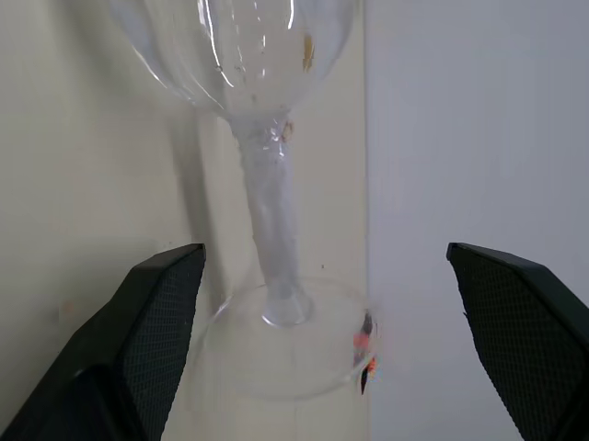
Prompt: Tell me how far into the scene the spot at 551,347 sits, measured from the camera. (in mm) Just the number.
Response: 64

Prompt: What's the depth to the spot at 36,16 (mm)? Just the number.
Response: 86

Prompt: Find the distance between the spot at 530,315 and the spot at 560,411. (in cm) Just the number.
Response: 1.6

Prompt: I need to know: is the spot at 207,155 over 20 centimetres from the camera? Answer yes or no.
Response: no

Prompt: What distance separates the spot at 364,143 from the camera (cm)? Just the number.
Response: 58.5

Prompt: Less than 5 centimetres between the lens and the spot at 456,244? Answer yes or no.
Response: no

